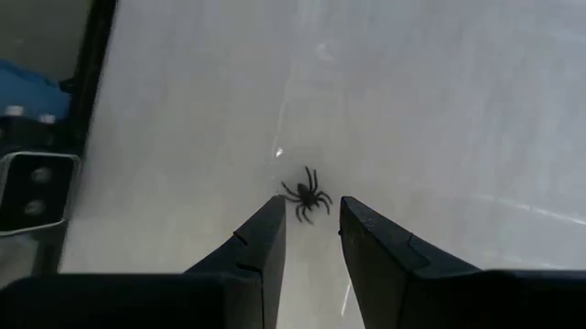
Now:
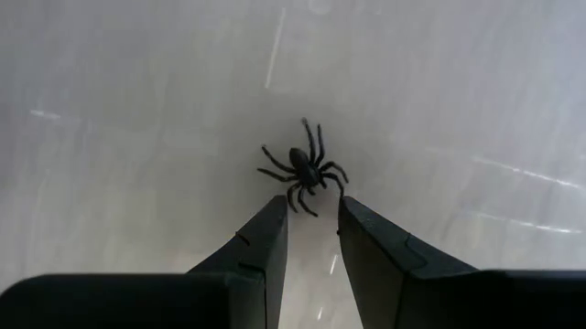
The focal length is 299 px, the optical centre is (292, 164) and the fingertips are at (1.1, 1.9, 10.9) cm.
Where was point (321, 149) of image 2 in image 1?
[316, 184]
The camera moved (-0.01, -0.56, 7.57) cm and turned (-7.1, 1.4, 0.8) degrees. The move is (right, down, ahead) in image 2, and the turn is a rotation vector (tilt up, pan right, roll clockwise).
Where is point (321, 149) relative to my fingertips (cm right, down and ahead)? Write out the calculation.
Same point in image 1: (316, 184)
Lens distortion: small
Without the rotation = (316, 184) rotated by (7.1, -1.4, -0.8) degrees = (309, 147)
Disparity in x = 309 - 321 = -12 px
Pixels from centre = 309 - 292 = 17 px
Depth = (focal length * move right - pixels from centre * move ahead) / disparity = (299 * (-0.01) - 17 * 7.57) / (-12) = (-2.99 - 128.69) / (-12) = -131.68 / (-12) = 11.0 cm
Right of the camera = (x - centre x) * depth / focal length = (321 - 292) * 11.0 / 299 = 1.1 cm
Down from the camera = (y - centre y) * depth / focal length = (149 - 164) * 11.0 / 299 = -0.6 cm
From the fingertips = (right, down, depth) - fingertips = (1.1, -0.6, 11.0) - (1.1, 1.9, 10.9) = (0.0, -2.5, 0.1) cm
Between the fingers? no
